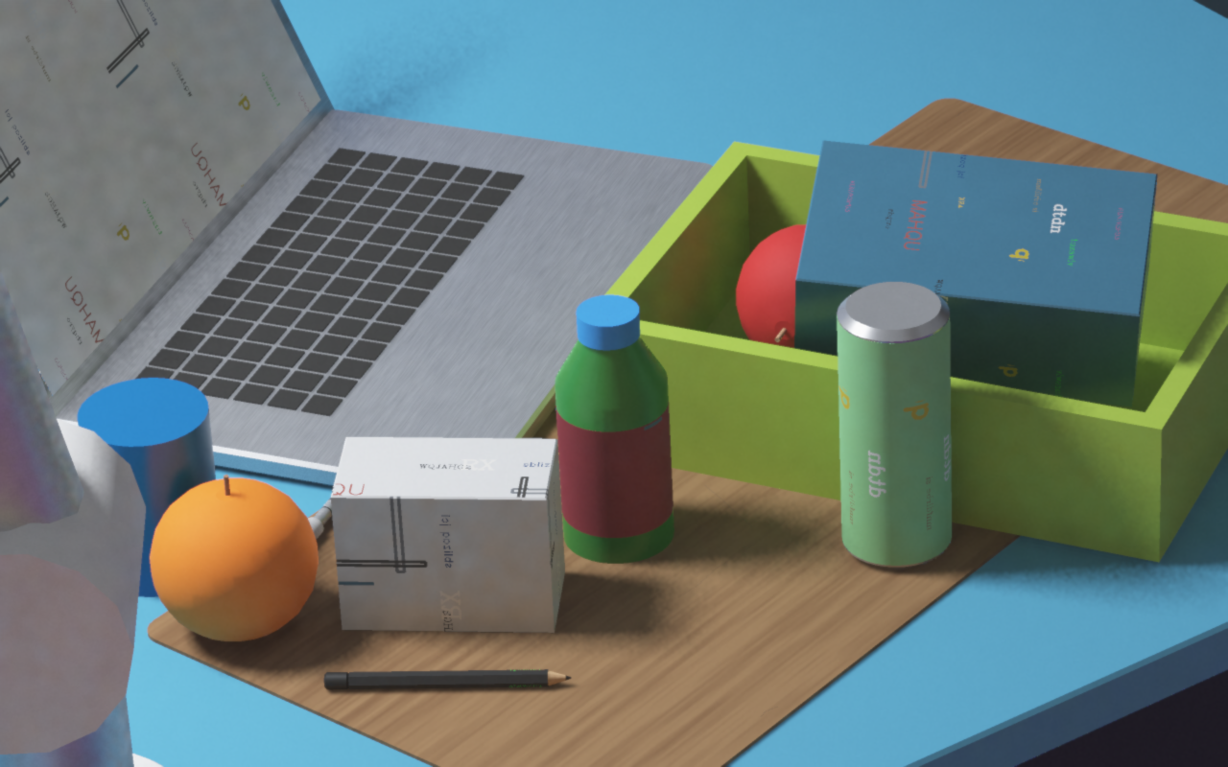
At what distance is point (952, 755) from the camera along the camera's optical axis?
7.237 feet

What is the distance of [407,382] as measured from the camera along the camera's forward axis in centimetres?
247.5

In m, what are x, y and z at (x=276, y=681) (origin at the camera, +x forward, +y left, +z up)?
(2.270, 0.158, -0.140)

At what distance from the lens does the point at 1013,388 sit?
7.620 feet

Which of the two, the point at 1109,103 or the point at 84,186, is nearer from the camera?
the point at 84,186

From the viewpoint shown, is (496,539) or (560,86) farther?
(560,86)

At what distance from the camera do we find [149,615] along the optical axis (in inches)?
91.56

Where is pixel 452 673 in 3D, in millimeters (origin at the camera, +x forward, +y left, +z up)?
(2255, 75, -135)

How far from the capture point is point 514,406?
2450mm

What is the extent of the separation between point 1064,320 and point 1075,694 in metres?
0.198

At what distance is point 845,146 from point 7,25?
44.2cm

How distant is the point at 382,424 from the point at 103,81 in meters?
0.262

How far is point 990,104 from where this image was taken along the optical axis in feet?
8.974

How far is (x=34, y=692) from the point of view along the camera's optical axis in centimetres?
201.8

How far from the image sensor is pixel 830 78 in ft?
9.093

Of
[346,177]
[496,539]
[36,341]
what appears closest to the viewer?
[496,539]

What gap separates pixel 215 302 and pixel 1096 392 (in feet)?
1.593

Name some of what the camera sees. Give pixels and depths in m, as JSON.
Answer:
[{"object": "can", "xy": [895, 425], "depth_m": 2.281}, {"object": "laptop", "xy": [291, 235], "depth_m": 2.610}]
